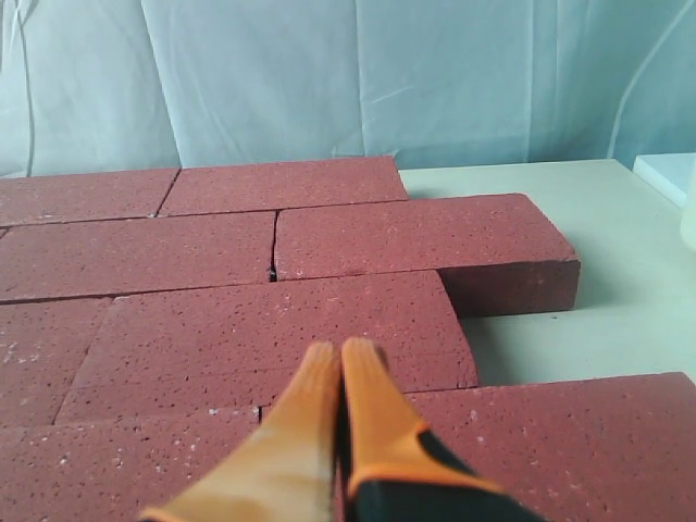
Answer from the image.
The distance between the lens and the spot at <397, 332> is 13.4 inches.
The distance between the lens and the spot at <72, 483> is 10.1 inches.
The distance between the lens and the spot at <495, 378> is 14.7 inches.
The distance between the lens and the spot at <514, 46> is 25.1 inches.
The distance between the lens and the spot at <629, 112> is 26.9 inches.
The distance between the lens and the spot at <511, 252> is 16.5 inches.
